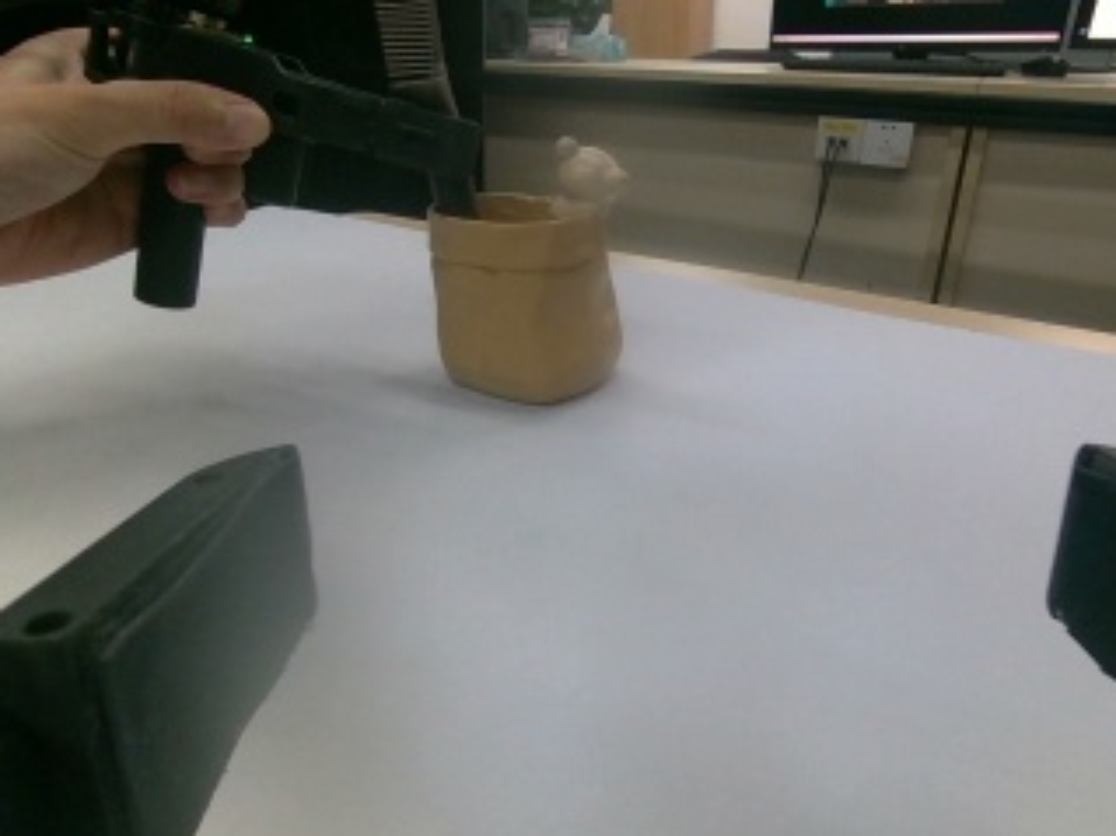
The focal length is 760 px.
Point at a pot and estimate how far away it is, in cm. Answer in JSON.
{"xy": [526, 302], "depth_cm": 30.9}
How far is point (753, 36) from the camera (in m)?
2.517
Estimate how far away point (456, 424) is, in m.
0.314
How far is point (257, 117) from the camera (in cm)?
26.3
